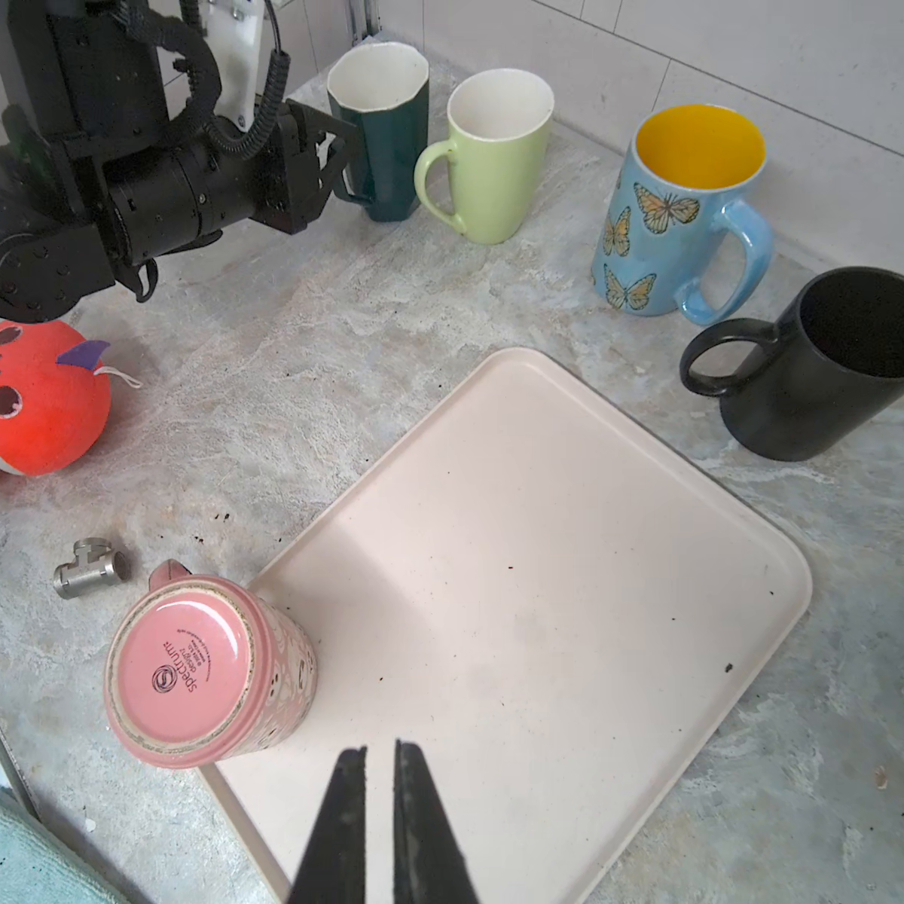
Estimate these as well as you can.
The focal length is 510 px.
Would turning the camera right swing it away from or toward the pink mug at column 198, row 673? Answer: Away from
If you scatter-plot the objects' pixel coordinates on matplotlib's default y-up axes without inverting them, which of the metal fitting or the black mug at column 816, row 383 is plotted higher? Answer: The metal fitting
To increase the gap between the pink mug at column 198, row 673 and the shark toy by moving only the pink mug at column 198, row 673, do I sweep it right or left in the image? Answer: Right
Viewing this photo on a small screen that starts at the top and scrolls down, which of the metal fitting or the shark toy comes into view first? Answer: The shark toy
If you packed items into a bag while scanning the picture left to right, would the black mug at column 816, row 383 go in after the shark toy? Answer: Yes
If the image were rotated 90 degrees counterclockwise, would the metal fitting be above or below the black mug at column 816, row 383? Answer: Below
